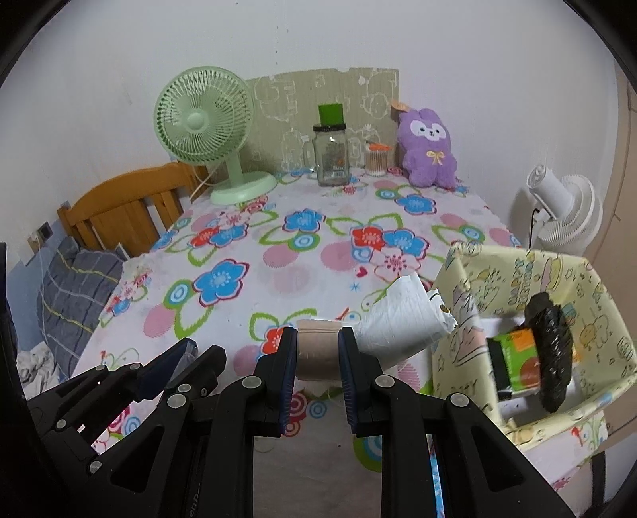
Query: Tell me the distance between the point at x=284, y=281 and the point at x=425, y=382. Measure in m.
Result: 0.207 m.
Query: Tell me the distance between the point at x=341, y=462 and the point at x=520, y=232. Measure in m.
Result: 0.981 m.
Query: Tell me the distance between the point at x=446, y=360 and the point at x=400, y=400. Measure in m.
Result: 0.114 m.
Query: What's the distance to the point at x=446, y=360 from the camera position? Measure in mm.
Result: 156 mm.
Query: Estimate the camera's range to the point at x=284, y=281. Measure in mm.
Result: 314 mm.
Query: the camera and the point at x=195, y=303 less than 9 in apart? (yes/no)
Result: No.
